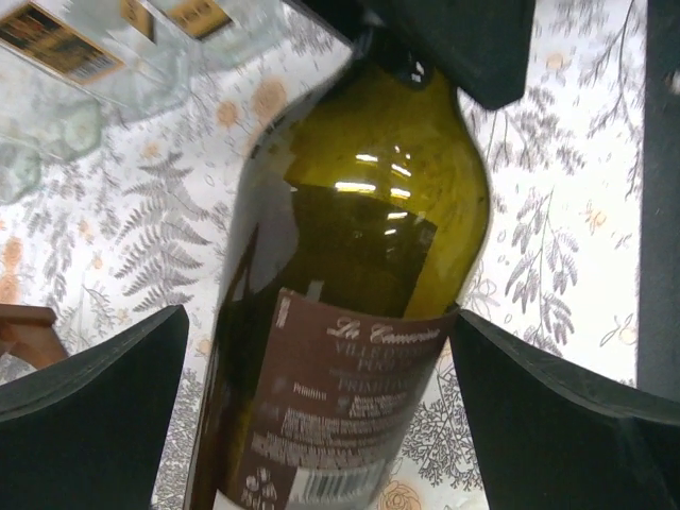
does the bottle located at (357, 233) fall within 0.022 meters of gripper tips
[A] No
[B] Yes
A
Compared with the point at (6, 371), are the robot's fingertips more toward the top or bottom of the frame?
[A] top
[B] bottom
A
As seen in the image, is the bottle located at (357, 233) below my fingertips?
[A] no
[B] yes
A
